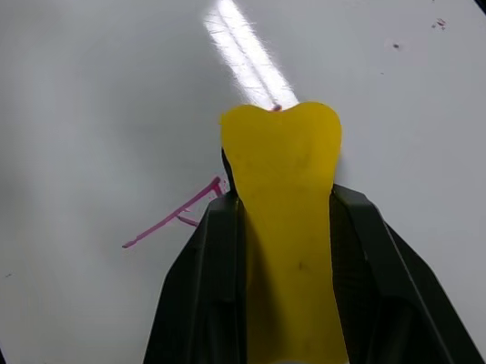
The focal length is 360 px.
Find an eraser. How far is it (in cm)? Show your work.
Location: (286, 223)
Edges: (280, 111), (293, 361)
Span in the image = sqrt((293 - 280)^2 + (361 - 111)^2) = 250 px
True span ≈ 6.4 cm
Depth = focal length * true span / span in the image = 360 * 6.4 / 250 = 9.2 cm
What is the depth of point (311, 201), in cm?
9.2
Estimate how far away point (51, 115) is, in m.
0.13
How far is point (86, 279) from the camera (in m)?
0.12
